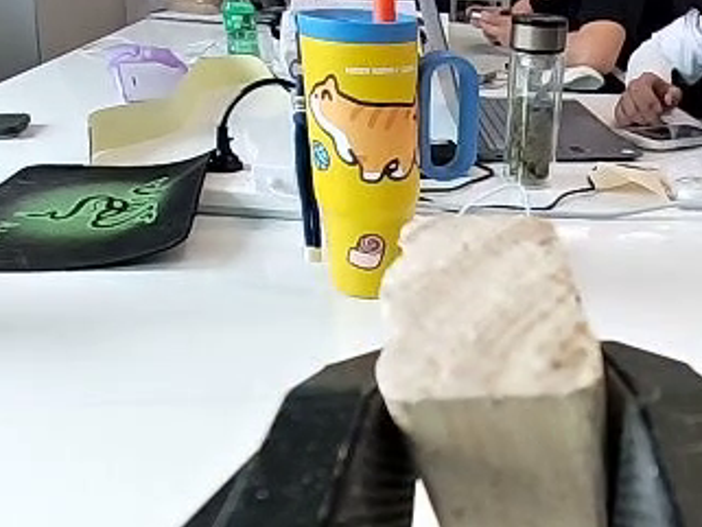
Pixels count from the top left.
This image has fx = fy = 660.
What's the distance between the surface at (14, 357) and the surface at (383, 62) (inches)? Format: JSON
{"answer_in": 12.2}

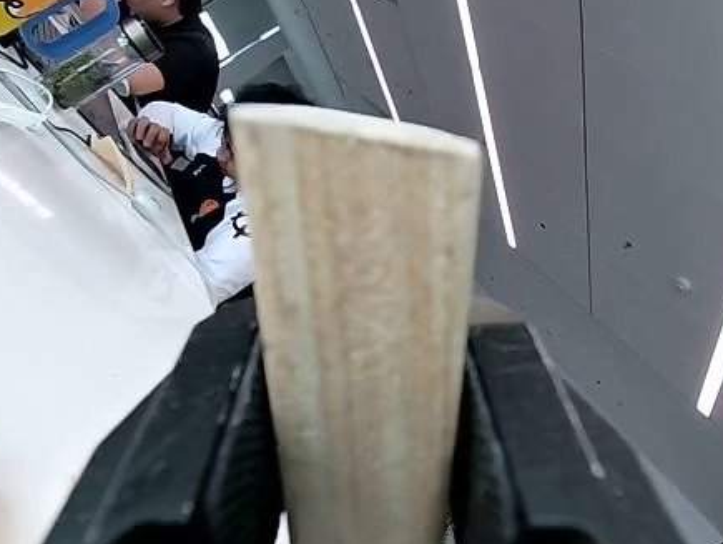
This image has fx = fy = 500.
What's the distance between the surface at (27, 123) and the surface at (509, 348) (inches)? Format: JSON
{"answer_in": 27.1}

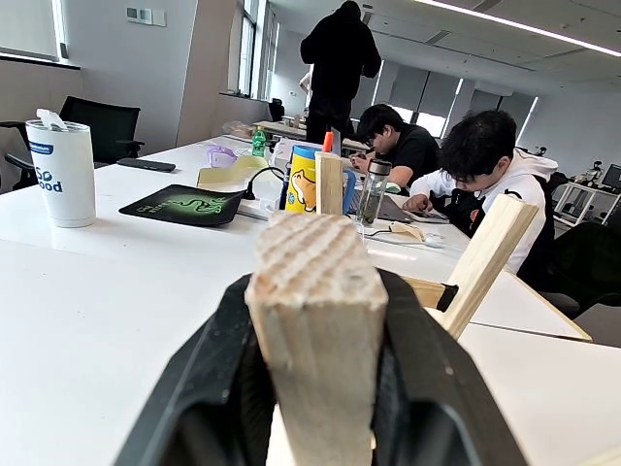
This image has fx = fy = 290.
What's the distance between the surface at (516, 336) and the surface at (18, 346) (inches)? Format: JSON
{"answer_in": 25.7}

